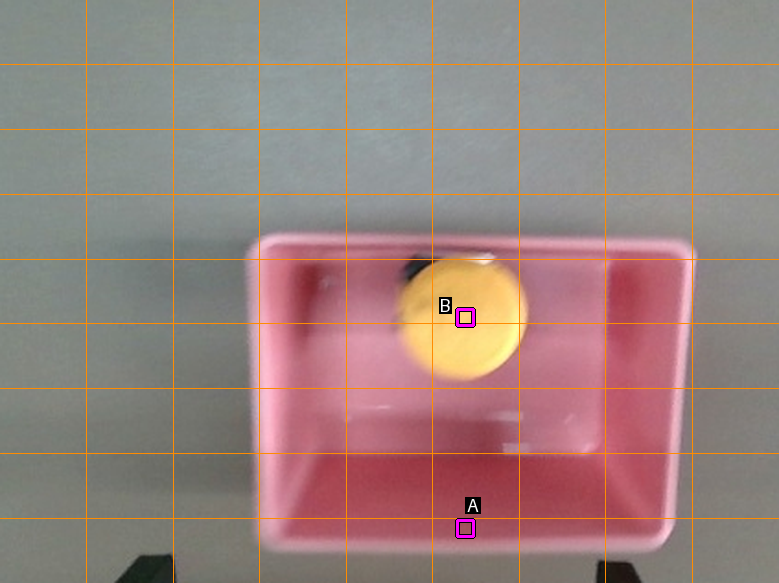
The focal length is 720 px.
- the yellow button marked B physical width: 41 mm.
